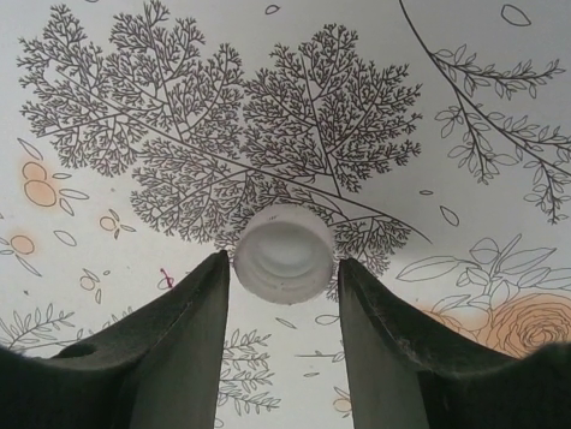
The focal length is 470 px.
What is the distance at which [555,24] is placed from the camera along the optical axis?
120 mm

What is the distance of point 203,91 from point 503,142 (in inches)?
3.49

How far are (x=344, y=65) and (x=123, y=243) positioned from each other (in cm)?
9.6

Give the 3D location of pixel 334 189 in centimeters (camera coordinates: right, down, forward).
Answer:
(1.5, -0.8, 14.8)

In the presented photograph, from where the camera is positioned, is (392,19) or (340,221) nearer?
(392,19)

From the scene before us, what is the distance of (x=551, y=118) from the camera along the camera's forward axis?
13.1cm

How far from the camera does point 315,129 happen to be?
14.0cm

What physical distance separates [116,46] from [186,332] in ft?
0.29

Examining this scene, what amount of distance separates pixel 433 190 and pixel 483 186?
15 mm

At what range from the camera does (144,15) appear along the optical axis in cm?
13.0

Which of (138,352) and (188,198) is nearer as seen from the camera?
(138,352)

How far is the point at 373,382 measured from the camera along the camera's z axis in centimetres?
8.8

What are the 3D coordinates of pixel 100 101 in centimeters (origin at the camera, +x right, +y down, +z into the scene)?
(-5.6, -3.4, 14.3)

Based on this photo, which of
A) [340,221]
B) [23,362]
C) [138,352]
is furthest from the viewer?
[340,221]

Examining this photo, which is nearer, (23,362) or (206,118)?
(23,362)

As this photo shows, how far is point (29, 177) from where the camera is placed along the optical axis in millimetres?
158

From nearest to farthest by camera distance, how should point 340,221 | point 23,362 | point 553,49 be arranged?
1. point 23,362
2. point 553,49
3. point 340,221

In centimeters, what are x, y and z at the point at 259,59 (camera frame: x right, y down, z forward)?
(-0.7, -4.4, 13.2)

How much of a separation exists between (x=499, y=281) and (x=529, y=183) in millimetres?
36

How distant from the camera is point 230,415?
0.20m

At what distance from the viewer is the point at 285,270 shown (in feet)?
0.48

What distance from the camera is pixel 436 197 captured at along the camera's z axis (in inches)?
5.74

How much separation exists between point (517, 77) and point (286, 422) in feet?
0.51
